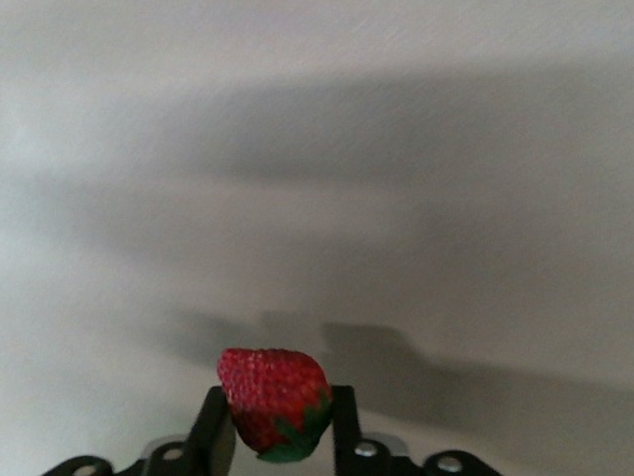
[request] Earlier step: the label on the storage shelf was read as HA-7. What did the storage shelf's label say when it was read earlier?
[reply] It said HA-7.
[request] Camera-wise, the surface at column 175, row 83 or the surface at column 320, row 42, which is closer?
[reply] surface at column 320, row 42
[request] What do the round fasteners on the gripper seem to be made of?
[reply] They seem to be made of silvery metal.
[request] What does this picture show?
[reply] A red strawberry with green leaves is held between the two black jaws of a gripper, in front of a plain pale surface with soft shadows on it.
[request] From the green leafy cap seen at column 301, row 438, how far is the surface at column 175, row 83? In millimeters, please.
[reply] 135
